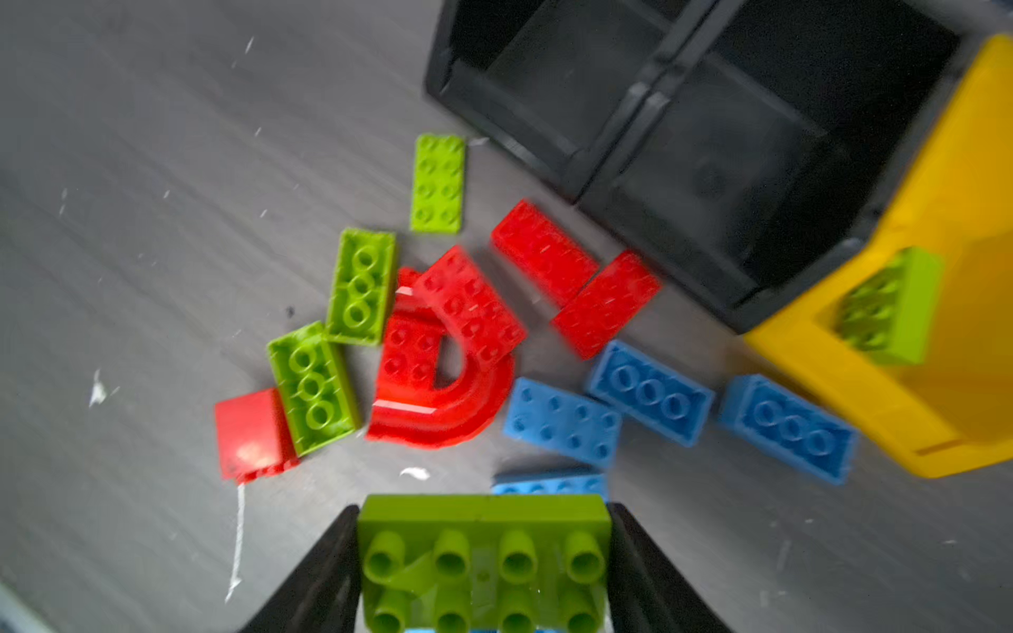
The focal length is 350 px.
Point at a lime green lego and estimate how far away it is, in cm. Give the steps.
Location: (307, 363)
Edge pixels: (298, 330), (330, 442)
Size in the image = √((330 - 298)² + (442 - 330)²) = 116 px
Physical size ≈ 6.5 cm
Depth = focal length · physical size / size in the image = 350 · 6.5 / 116 = 19.6 cm
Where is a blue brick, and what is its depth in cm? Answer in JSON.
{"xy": [768, 416], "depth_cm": 20.7}
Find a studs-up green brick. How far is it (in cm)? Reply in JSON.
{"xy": [469, 563], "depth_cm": 7.6}
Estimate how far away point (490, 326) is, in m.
0.203
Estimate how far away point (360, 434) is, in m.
0.222
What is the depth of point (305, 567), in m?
0.067
